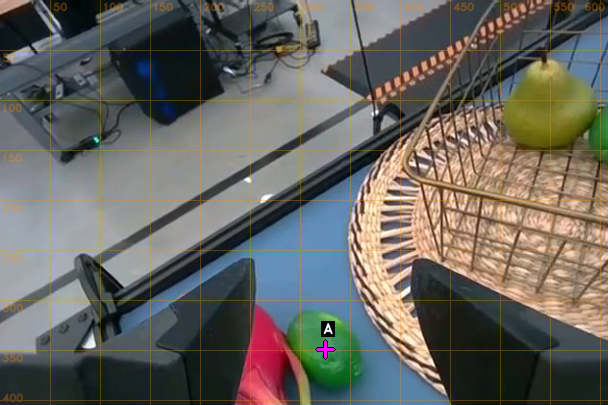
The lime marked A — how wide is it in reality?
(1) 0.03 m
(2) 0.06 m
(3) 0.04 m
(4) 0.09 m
(3) 0.04 m
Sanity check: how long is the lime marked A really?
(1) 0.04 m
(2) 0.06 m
(2) 0.06 m
